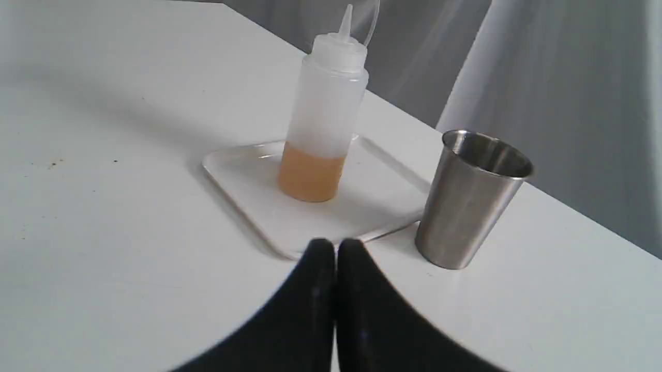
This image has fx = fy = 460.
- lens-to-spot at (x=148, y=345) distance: 31.5 cm.
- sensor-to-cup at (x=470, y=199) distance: 43.6 cm.
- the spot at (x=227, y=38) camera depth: 92.8 cm.
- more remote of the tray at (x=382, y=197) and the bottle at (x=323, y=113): The tray.
